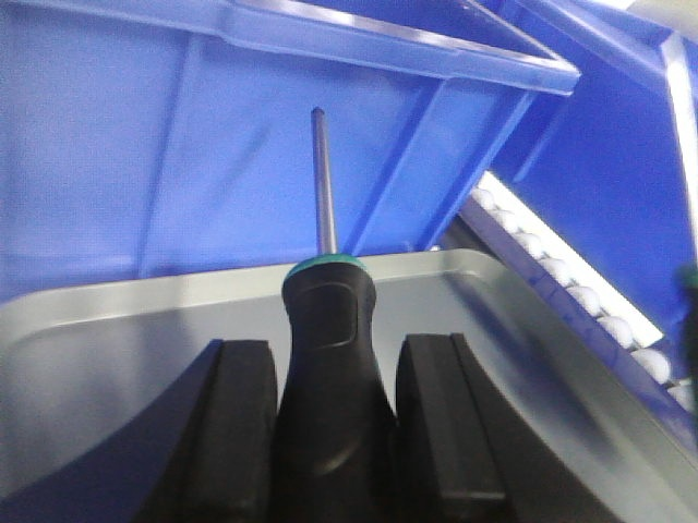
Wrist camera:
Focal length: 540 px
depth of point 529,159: 54cm.
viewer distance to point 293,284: 14cm.
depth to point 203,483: 7cm.
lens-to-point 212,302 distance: 31cm.
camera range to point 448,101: 31cm.
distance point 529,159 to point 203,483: 53cm.
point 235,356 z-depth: 10cm.
